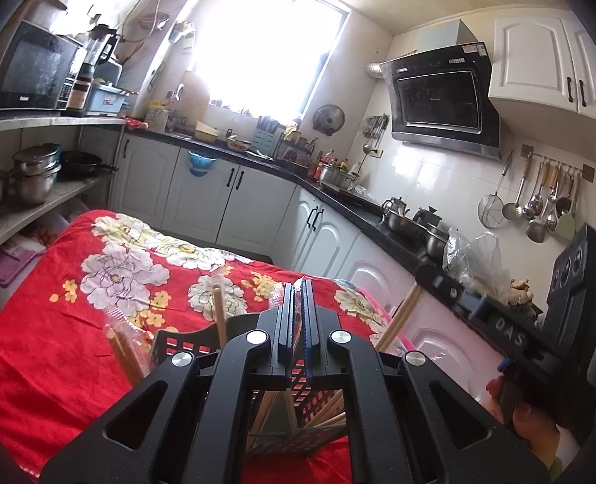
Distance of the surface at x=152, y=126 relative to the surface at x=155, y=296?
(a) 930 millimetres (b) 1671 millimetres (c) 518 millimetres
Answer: b
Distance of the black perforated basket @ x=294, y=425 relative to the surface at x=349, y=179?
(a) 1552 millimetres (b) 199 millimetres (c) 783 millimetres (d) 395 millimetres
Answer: a
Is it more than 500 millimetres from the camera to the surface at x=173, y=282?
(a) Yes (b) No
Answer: b
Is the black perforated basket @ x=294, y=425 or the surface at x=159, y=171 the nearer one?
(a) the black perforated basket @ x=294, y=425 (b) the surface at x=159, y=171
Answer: a
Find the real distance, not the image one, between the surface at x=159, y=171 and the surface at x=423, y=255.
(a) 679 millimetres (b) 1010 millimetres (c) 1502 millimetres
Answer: c
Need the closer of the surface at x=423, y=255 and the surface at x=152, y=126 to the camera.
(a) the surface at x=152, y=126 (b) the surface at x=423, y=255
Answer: b
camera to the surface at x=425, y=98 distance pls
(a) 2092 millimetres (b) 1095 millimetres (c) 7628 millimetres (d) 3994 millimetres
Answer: b
